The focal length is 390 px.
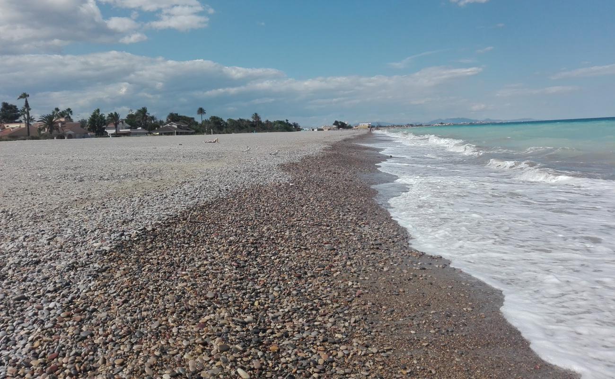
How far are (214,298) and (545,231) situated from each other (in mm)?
6303

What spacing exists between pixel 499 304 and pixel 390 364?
6.46 feet

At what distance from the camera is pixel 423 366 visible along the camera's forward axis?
3.32 metres

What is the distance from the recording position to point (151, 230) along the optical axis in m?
6.61

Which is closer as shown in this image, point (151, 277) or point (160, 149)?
point (151, 277)

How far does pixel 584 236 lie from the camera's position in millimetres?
6953

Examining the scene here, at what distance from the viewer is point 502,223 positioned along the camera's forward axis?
795 cm

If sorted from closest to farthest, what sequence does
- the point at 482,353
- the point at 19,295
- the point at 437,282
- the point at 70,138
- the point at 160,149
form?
1. the point at 482,353
2. the point at 19,295
3. the point at 437,282
4. the point at 160,149
5. the point at 70,138

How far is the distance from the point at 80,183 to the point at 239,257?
27.7ft

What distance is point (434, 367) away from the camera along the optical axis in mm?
3305

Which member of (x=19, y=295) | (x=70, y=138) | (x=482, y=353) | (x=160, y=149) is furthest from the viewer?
(x=70, y=138)

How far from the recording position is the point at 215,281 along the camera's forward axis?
4.84 metres

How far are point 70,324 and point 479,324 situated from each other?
162 inches

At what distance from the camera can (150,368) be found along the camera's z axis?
3143 millimetres

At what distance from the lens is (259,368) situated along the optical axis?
10.6 feet

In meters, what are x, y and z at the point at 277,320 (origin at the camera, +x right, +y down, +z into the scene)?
(-0.31, 1.35, 4.00)

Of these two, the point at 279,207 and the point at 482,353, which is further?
the point at 279,207

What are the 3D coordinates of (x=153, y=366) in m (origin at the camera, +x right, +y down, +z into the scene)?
(-1.27, 1.45, 3.18)

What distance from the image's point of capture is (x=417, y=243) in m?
6.75

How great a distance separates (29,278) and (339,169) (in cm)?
1301

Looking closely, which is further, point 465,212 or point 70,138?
point 70,138

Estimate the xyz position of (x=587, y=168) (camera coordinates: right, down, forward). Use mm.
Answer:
(11581, -850, 15969)

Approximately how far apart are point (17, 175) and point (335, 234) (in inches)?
498
